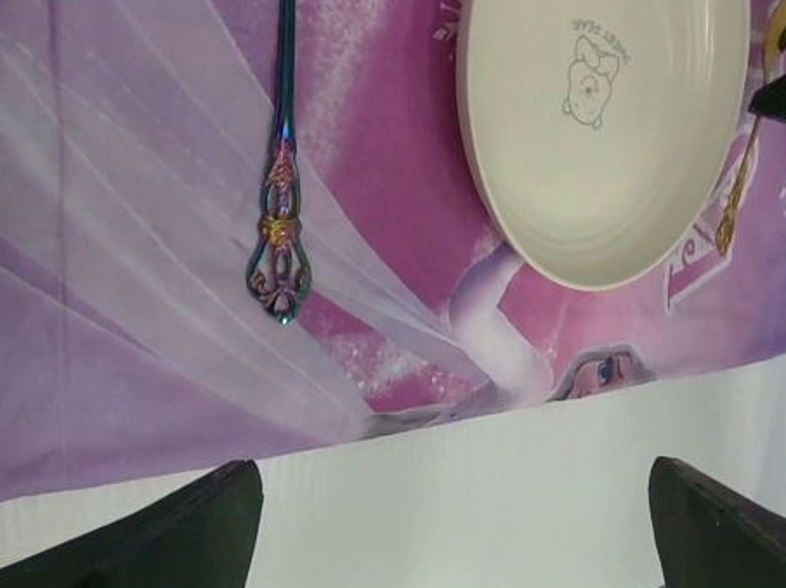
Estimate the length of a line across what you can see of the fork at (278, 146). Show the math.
Actual span ~ 10.5 cm
Endpoints: (278, 13), (278, 321)
Apparent span = 321 - 13 = 308 px
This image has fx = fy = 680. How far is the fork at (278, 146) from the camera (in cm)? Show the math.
Distance from the camera = focal length * actual span / apparent span = 680 * 10.5 / 308 = 23.2 cm
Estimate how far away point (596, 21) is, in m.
0.31
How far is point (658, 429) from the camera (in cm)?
46.1
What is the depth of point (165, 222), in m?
0.22
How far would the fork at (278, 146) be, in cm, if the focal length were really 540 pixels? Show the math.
Distance from the camera = focal length * actual span / apparent span = 540 * 10.5 / 308 = 18.4 cm
